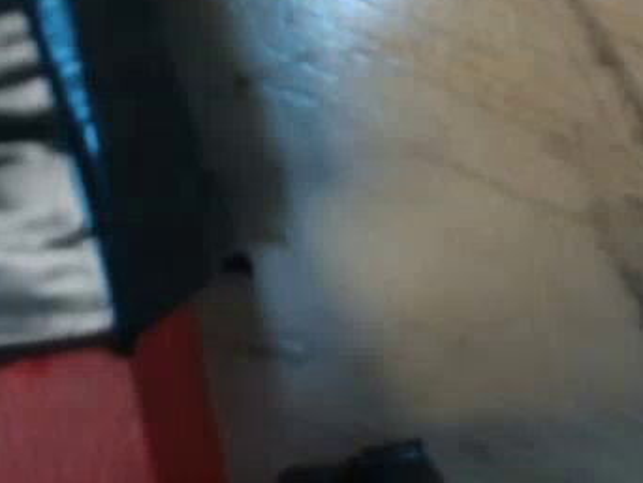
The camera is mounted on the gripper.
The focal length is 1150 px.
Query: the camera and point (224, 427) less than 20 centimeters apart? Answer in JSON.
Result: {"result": true}
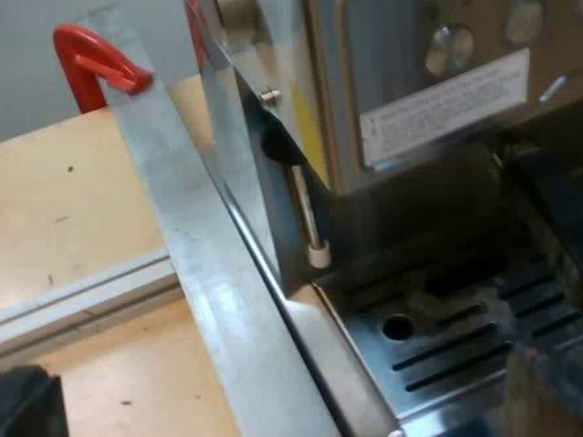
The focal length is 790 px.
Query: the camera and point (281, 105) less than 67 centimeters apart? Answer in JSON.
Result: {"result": true}
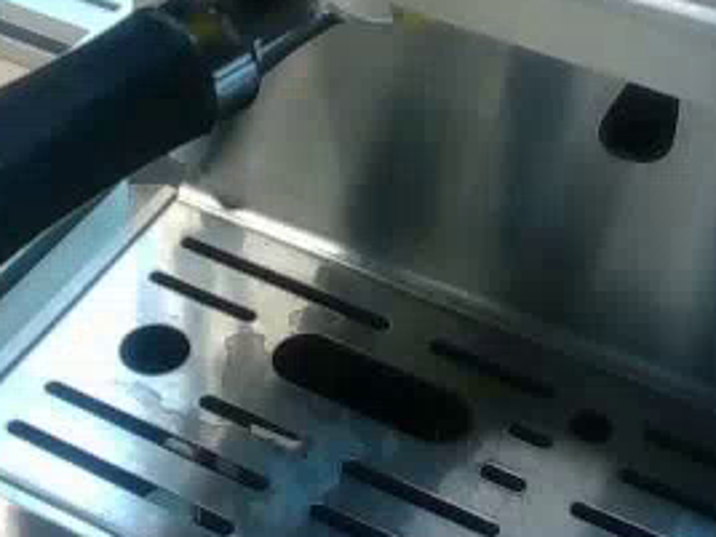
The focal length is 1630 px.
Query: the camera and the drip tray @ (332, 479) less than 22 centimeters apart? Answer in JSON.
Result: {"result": false}
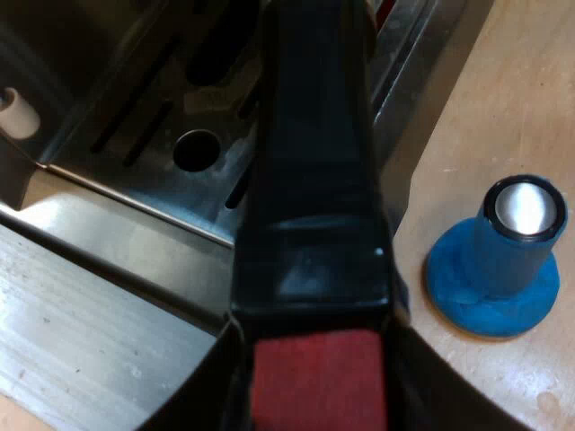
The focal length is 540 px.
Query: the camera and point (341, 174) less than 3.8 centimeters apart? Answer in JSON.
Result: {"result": false}
